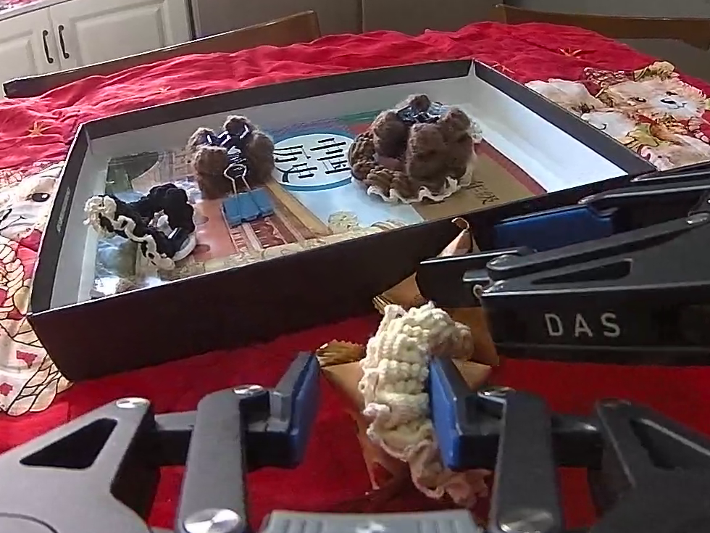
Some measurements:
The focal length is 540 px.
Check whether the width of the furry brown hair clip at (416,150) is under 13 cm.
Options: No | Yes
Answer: Yes
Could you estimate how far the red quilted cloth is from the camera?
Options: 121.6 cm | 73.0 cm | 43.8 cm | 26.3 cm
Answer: 43.8 cm
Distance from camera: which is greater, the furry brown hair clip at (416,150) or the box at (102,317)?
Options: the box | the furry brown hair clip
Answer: the furry brown hair clip
